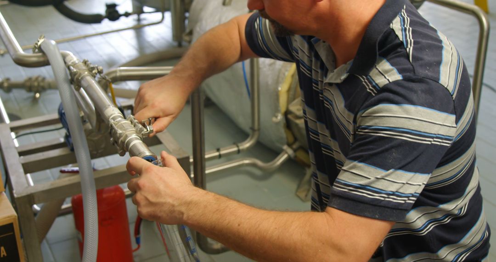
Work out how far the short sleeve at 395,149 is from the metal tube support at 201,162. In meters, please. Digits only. 0.763
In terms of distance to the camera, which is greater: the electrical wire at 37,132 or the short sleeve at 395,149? electrical wire
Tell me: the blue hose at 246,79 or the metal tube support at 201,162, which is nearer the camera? metal tube support
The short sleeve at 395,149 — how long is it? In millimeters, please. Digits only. 262
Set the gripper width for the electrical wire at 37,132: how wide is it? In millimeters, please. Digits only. 7
